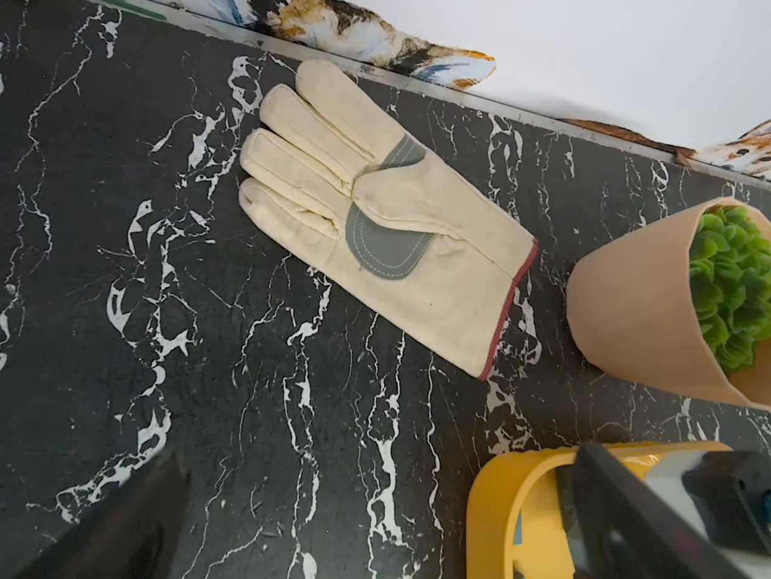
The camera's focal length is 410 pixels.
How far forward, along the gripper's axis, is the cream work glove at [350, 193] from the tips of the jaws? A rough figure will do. About 9 inches.
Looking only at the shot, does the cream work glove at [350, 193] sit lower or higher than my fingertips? In the shot, the cream work glove at [350, 193] appears higher than the fingertips.
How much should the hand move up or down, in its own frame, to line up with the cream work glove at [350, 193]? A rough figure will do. The gripper should go 1 inch down.
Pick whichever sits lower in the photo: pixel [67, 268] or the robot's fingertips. In the photo, the robot's fingertips appear lower than pixel [67, 268].
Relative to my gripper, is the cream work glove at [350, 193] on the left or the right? Left, judging by the image.
